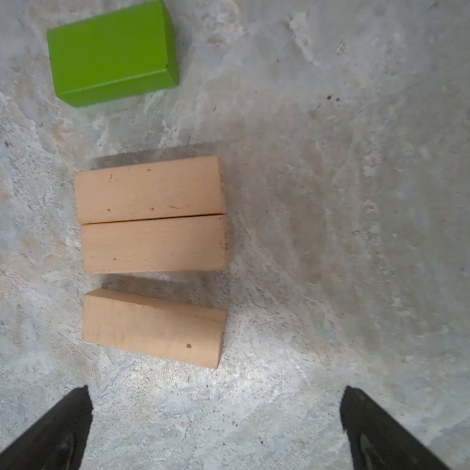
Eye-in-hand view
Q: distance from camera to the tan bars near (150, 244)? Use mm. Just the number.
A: 130
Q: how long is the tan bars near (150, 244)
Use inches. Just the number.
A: 3.0
